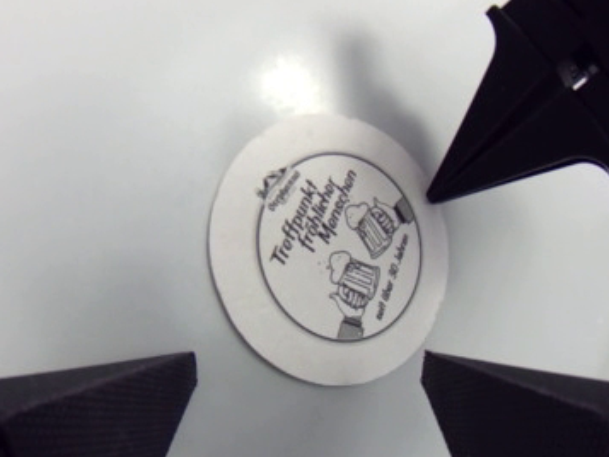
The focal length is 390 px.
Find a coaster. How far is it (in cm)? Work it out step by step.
Location: (330, 253)
Opposite edges: (327, 116), (327, 384)
Size in pixels = 384 − 116 = 268 px
True size ≈ 10.1 cm
Depth = focal length × true size / size in pixels = 390 × 10.1 / 268 = 14.7 cm
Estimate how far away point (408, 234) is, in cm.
15.6
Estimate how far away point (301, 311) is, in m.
0.134
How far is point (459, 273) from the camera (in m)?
0.167
